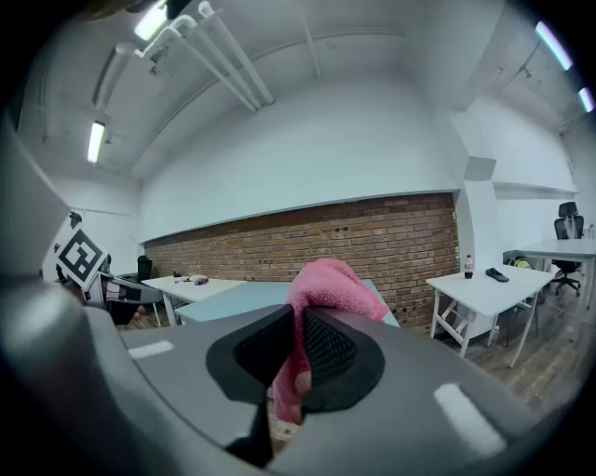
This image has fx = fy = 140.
Tell me if the pink cloth seen at (327, 284) is beyond 6 centimeters from the camera. Write 1 for yes and 0 for no.
1
Determine whether the point at (392, 280) is positioned at a distance of less than 230 centimeters from the camera. Write 1 for yes and 0 for no.
1
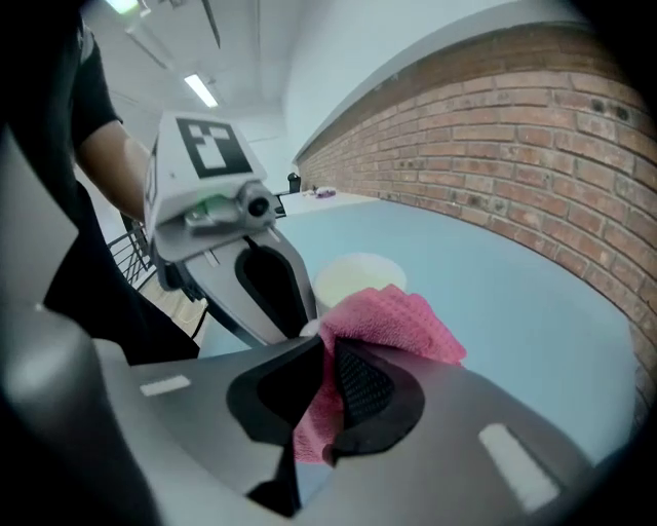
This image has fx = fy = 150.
Tell me if the point at (324, 258) is beyond 80 centimeters from the camera. Write 1 for yes and 0 for no.
0
Determine whether the point at (237, 321) is positioned at a distance of less than 14 centimeters from the camera. Write 1 for yes and 0 for no.
1
